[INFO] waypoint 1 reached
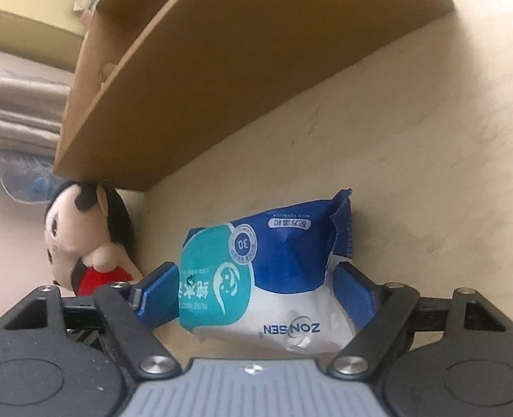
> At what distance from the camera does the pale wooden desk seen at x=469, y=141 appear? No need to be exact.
7 inches.
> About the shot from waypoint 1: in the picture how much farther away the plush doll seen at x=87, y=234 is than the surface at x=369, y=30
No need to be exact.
6 inches.
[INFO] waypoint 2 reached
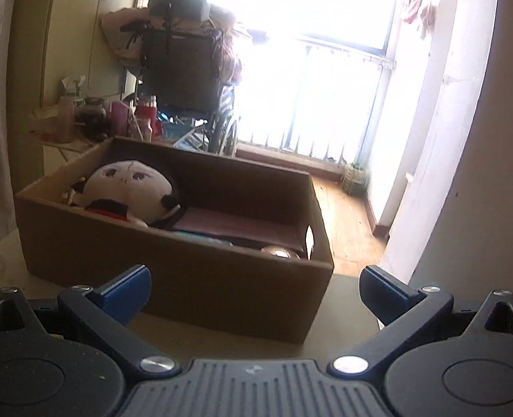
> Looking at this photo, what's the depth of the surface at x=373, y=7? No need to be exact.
108 inches.
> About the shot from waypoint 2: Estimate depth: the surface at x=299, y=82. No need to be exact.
117 inches.
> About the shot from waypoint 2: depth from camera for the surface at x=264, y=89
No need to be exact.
118 inches.
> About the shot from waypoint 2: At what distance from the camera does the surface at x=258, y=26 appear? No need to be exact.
110 inches.
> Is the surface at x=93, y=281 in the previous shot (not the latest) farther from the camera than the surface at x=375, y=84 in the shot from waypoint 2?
No.
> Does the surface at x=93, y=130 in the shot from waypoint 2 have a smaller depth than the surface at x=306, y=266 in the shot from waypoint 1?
No.
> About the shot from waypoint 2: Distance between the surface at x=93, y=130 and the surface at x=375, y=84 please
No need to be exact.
105 inches.
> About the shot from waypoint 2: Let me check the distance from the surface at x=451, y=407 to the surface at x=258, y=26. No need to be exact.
129 inches.
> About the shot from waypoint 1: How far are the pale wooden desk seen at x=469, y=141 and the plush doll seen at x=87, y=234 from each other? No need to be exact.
15 inches.
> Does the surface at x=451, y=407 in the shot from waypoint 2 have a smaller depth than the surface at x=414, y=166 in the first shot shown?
Yes.
